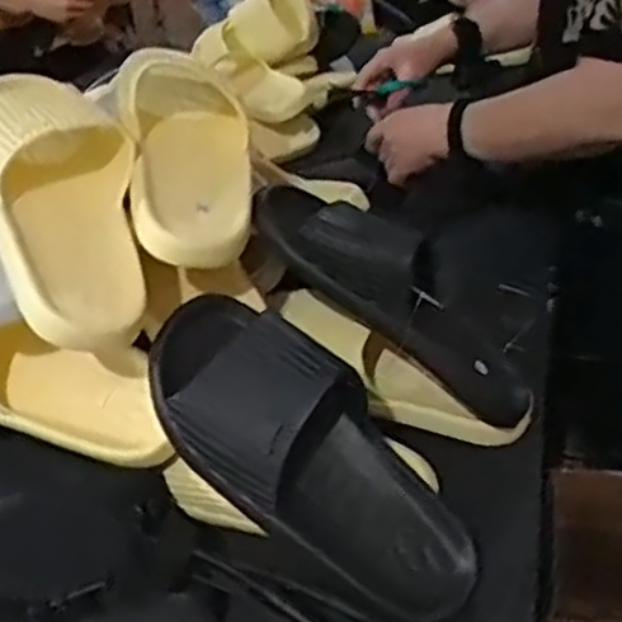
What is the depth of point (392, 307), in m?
0.625
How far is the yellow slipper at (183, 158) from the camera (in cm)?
64.4
